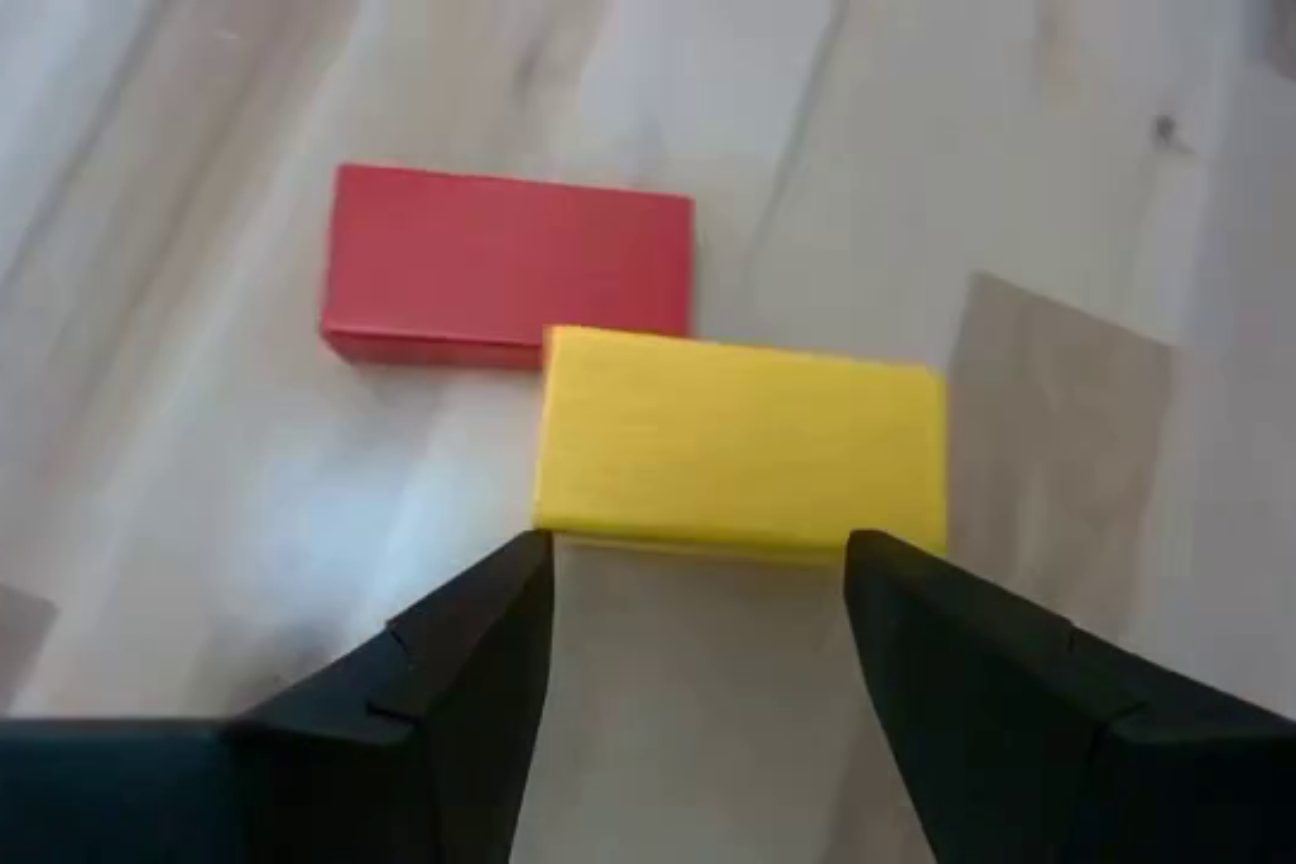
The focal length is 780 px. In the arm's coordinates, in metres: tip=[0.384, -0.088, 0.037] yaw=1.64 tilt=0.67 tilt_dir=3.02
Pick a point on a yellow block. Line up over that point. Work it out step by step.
Yellow block: pixel (740, 445)
Spot straight below the gripper: (664, 594)
Gap right in the image ≈ 0.007 m
Gap up in the image ≈ 0.020 m
Image right, in the arm's axes = (cos(yaw), sin(yaw)) = (cos(1.64), sin(1.64)) = (-0.069, 0.998)
Image up, in the arm's axes = (-sin(yaw), cos(yaw)) = (-0.998, -0.069)
Move = gap right · image right + gap up · image up = 0.007 · (-0.069, 0.998) + 0.020 · (-0.998, -0.069) = (-0.020, 0.006) m
Target = tip + move = (0.384, -0.088) + (-0.020, 0.006) = (0.364, -0.082) m
Distance to move = √((-0.020)² + 0.006²) = 0.021 m
Lined up to begin with (within 0.02 m)? 0.021 ≥ 0.02, so no
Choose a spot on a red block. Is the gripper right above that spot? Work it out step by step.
Red block: pixel (510, 265)
Spot straight below the gripper: (664, 594)
Gap right in the image ≈ -0.028 m
Gap up in the image ≈ 0.050 m
Image right, in the arm's axes = (cos(yaw), sin(yaw)) = (cos(1.64), sin(1.64)) = (-0.069, 0.998)
Image up, in the arm's axes = (-sin(yaw), cos(yaw)) = (-0.998, -0.069)
Move = gap right · image right + gap up · image up = -0.028 · (-0.069, 0.998) + 0.050 · (-0.998, -0.069) = (-0.048, -0.031) m
Target = tip + move = (0.384, -0.088) + (-0.048, -0.031) = (0.336, -0.119) m
Distance to move = √((-0.048)² + (-0.031)²) = 0.057 m
Lined up (within 0.02 m)? 0.057 ≥ 0.02, so no
